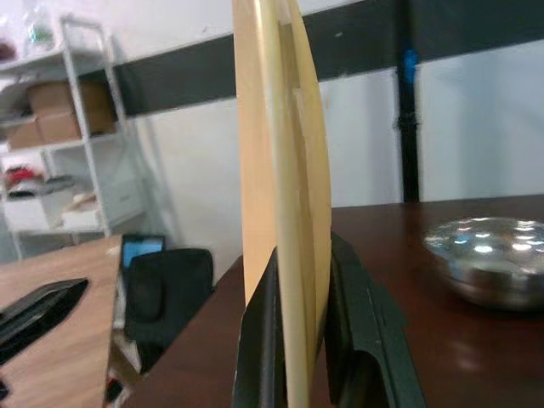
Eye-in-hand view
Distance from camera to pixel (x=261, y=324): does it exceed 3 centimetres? yes
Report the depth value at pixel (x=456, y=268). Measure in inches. about 15 inches
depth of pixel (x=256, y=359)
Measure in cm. about 7 centimetres
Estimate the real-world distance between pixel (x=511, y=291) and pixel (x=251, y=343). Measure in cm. about 39 centimetres
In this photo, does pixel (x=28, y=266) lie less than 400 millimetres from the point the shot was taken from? no
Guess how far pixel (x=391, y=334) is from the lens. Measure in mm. about 67 millimetres
